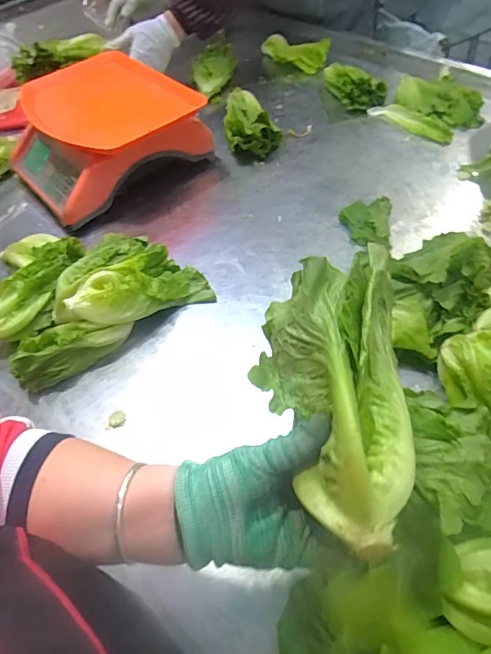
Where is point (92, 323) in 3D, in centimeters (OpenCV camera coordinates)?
(-18.9, -0.4, 57.2)

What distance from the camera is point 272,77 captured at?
1.044 metres

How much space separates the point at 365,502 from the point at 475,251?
405mm

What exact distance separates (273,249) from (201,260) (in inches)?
4.28

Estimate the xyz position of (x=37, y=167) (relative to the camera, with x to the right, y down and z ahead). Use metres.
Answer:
(-0.366, -0.281, 0.809)

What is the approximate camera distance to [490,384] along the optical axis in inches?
18.34

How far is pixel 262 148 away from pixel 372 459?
676mm

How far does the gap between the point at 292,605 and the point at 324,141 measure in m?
0.744

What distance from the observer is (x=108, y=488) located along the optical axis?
31.2cm

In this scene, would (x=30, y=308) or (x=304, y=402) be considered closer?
(x=304, y=402)

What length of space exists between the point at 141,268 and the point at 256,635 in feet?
1.382

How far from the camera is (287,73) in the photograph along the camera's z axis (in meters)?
1.052

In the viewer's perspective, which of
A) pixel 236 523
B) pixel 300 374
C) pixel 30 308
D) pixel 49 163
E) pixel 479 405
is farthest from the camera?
pixel 49 163

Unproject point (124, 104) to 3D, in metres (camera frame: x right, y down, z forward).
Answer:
(-0.218, -0.402, 0.829)

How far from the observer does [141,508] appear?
1.001ft

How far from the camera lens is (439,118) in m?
0.853

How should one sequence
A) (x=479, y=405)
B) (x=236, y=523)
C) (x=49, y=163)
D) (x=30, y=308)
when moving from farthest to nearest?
(x=49, y=163) > (x=30, y=308) > (x=479, y=405) > (x=236, y=523)

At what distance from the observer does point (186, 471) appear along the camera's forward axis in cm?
31.0

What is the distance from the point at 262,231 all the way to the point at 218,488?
501 mm

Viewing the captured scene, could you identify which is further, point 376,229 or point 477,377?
point 376,229

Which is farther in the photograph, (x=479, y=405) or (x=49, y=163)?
(x=49, y=163)

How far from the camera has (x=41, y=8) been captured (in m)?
1.423

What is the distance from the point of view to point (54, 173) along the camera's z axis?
2.497 ft
